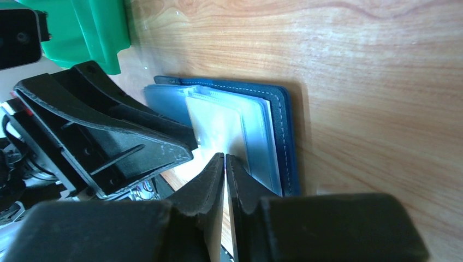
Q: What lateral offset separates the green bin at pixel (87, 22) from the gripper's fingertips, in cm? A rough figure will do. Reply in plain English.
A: To be in line with the green bin at pixel (87, 22), the fingertips should slide 11 cm left.
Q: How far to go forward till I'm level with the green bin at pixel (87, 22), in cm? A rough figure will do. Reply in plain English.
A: The forward offset of the green bin at pixel (87, 22) from the gripper's fingertips along the approach axis is 11 cm.
